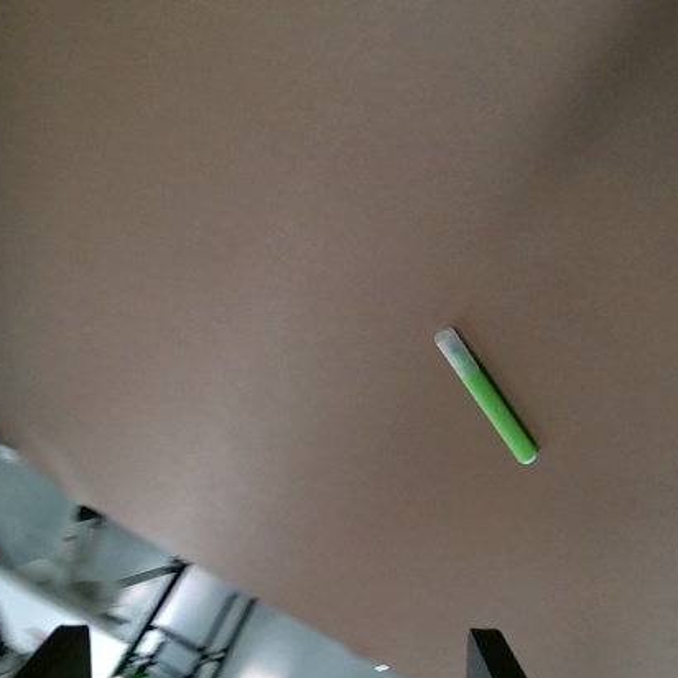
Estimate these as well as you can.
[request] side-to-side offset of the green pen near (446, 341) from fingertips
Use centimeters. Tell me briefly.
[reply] 9.3 centimetres to the right, approximately.
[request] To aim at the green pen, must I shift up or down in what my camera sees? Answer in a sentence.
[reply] It has to go up to point at the green pen.
